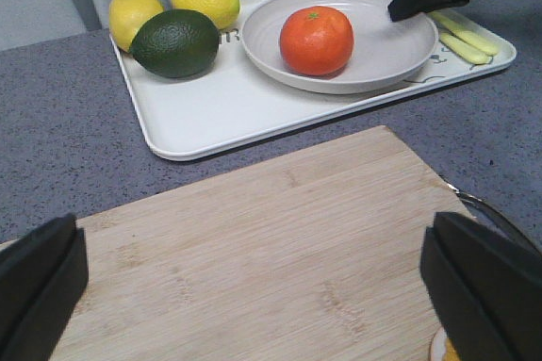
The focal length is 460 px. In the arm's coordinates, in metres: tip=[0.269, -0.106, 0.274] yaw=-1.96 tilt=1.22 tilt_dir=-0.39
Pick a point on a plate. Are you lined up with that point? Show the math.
Plate: pixel (391, 49)
Spot straight below the gripper: below the picture
Error right in the picture ≈ 0.153 m
Error up in the picture ≈ 0.371 m
Picture right, in the arm's axes = (cos(yaw), sin(yaw)) = (cos(-1.96), sin(-1.96)) = (-0.379, -0.925)
Picture up, in the arm's axes = (-sin(yaw), cos(yaw)) = (0.925, -0.379)
Move = error right · picture right + error up · picture up = 0.153 · (-0.379, -0.925) + 0.371 · (0.925, -0.379) = (0.285, -0.282) m
Target = tip + move = (0.269, -0.106) + (0.285, -0.282) = (0.554, -0.388) m
Distance to move = √(0.285² + (-0.282)²) = 0.401 m
Lined up (within 0.02 m)? 0.401 ≥ 0.02, so no
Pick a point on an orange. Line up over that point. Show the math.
Orange: pixel (316, 35)
Spot straight below the gripper: below the picture
Error right in the picture ≈ 0.064 m
Error up in the picture ≈ 0.331 m
Picture right, in the arm's axes = (cos(yaw), sin(yaw)) = (cos(-1.96), sin(-1.96)) = (-0.379, -0.925)
Picture up, in the arm's axes = (-sin(yaw), cos(yaw)) = (0.925, -0.379)
Move = error right · picture right + error up · picture up = 0.064 · (-0.379, -0.925) + 0.331 · (0.925, -0.379) = (0.282, -0.185) m
Target = tip + move = (0.269, -0.106) + (0.282, -0.185) = (0.551, -0.291) m
Distance to move = √(0.282² + (-0.185)²) = 0.337 m
Lined up before the move (within 0.02 m)? 0.337 ≥ 0.02, so no
